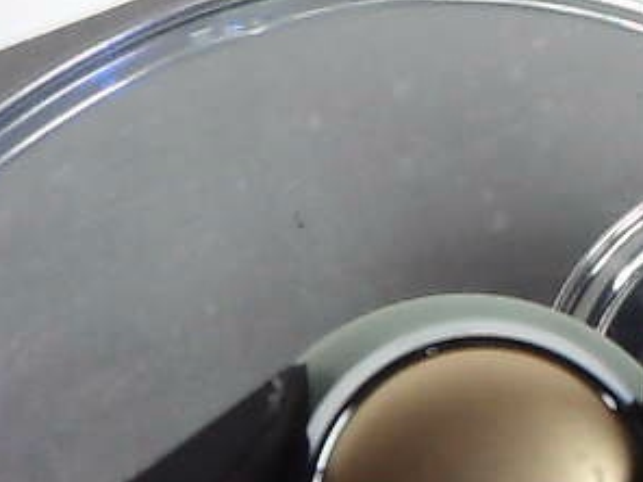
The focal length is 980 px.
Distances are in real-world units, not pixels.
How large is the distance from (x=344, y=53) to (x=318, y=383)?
610mm

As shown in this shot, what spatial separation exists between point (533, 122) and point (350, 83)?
0.144 metres

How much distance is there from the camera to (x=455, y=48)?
67.4cm

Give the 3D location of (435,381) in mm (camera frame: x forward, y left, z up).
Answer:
(109, -13, -16)

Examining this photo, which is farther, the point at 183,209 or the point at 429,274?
the point at 183,209

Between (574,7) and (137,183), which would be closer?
(574,7)

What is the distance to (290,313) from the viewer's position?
23.07 inches

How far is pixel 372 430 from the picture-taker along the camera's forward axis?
0.109 meters

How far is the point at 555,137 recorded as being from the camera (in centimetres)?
58.9

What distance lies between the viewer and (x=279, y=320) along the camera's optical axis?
588 mm

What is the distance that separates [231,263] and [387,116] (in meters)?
0.140

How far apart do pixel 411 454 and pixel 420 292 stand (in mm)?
451

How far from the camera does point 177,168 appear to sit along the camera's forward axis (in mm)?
692

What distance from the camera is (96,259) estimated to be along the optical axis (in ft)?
2.193

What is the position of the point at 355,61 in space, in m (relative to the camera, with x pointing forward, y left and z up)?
(0.701, -0.023, 0.128)

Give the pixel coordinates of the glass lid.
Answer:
(203, 172)

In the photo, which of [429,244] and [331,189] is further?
[331,189]

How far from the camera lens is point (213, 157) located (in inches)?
26.93
